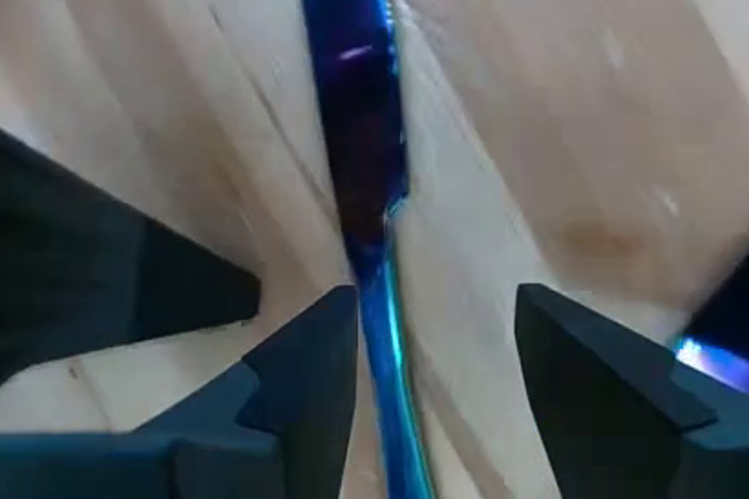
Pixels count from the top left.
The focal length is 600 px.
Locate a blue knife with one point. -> (x=353, y=156)
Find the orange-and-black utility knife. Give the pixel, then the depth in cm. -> no orange-and-black utility knife in view
